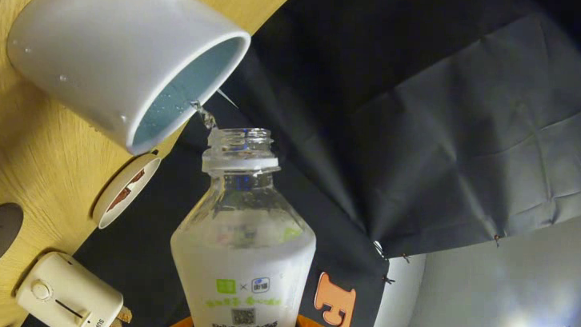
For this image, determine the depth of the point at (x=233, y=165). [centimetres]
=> 8.9 centimetres
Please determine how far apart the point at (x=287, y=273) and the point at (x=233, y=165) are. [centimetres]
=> 4.6 centimetres
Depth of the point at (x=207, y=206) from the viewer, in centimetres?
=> 8.8 centimetres
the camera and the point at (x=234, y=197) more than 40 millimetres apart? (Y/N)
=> Y
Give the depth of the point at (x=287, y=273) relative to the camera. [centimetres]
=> 8.0 centimetres
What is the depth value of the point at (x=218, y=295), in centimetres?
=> 7.5 centimetres
